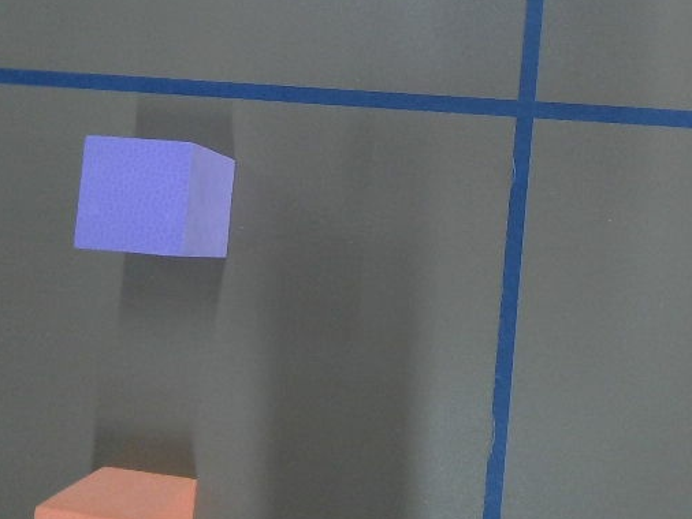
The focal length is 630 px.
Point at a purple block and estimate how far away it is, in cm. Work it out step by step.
Pixel: (153, 194)
Endpoints: (80, 190), (230, 203)
Size in the image = sqrt((230 - 80)^2 + (203 - 190)^2) = 151 px
True size ≈ 8.1 cm
Depth = focal length * true size / size in the image = 630 * 8.1 / 151 = 33.8 cm
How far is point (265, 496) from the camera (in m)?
0.379
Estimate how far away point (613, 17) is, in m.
0.374
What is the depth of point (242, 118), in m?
0.391
